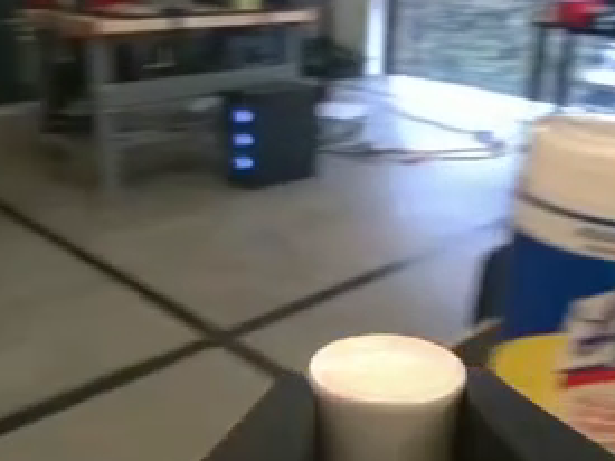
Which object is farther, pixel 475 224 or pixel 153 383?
pixel 475 224

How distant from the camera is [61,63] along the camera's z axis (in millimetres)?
3735

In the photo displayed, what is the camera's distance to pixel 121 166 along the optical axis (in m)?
4.246

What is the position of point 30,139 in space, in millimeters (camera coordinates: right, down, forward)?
(-1812, -586, 4811)

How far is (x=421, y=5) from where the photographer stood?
221.19 inches

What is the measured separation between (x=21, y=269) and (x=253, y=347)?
1.139 m

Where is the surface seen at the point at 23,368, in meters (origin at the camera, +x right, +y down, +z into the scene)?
(-0.866, 0.422, 2.203)

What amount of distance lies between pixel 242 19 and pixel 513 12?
92.05 inches

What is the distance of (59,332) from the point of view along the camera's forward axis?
242.2cm

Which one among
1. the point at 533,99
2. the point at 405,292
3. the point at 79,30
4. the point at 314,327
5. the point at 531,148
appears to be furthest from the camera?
the point at 533,99

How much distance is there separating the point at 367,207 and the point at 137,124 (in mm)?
1354

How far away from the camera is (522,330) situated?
1.231 ft

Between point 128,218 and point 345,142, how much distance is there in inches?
67.25

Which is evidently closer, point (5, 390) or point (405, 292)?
point (5, 390)

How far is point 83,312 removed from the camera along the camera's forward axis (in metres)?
2.550

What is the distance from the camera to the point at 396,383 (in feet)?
0.316

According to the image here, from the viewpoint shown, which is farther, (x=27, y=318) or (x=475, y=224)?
(x=475, y=224)

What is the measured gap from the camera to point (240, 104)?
12.367 feet

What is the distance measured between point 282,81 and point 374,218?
979 millimetres

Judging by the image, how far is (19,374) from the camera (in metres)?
2.161

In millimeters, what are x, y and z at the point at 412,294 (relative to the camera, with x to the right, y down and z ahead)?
(399, 244, 2730)

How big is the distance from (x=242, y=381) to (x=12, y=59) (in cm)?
363.3

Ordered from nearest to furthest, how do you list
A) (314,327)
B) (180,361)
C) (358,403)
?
(358,403) < (180,361) < (314,327)
